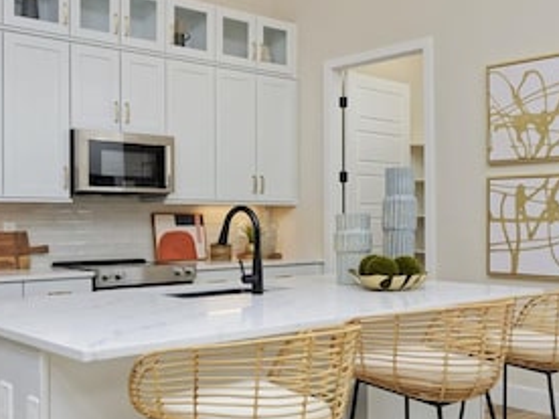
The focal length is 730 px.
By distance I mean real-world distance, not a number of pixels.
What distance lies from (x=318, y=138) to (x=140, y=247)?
159 centimetres

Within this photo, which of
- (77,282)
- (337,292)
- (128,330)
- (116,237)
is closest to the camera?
(128,330)

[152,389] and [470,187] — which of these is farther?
[470,187]

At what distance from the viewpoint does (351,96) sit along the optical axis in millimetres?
5637

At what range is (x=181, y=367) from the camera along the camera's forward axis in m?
2.19

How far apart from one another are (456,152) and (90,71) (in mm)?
2395

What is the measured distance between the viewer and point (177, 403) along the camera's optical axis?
1798 mm

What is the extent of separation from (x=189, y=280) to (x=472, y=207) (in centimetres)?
185

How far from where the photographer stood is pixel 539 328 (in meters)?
2.98

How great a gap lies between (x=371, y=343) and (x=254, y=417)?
3.21ft

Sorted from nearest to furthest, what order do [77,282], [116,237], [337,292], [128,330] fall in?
[128,330] < [337,292] < [77,282] < [116,237]

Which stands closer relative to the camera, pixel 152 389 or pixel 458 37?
pixel 152 389

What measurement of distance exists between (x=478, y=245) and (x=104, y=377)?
310 cm

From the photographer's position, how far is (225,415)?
1734 mm

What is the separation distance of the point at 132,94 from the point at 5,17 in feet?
3.04

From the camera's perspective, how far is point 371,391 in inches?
109

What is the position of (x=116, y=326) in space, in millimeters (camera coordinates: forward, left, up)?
(1968, 443, -319)

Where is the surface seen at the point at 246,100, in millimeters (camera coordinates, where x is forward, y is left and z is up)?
(5493, 254, 819)

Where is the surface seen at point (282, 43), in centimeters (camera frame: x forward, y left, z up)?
(578, -2, 131)

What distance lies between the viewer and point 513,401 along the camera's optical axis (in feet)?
14.6

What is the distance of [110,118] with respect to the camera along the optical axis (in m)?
4.73

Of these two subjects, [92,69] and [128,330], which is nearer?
[128,330]

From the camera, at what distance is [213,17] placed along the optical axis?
5290 mm
